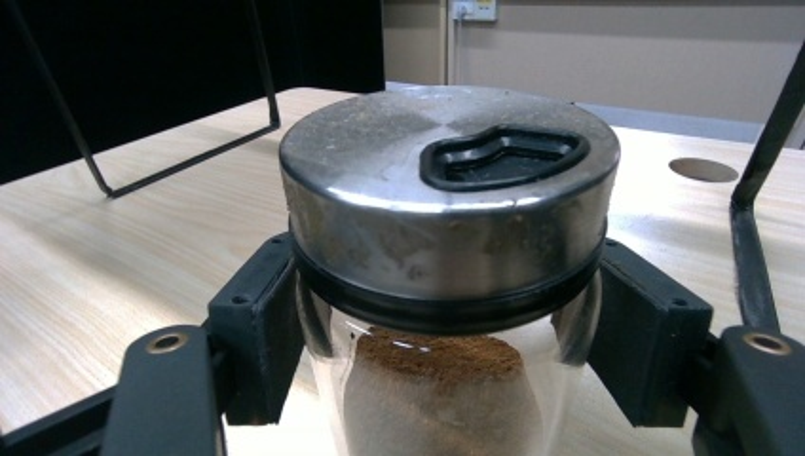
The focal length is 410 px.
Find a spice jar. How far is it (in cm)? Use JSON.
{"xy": [449, 179], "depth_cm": 4.7}
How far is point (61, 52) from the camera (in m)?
0.931
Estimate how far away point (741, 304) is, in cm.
21.4
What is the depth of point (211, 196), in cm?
34.6
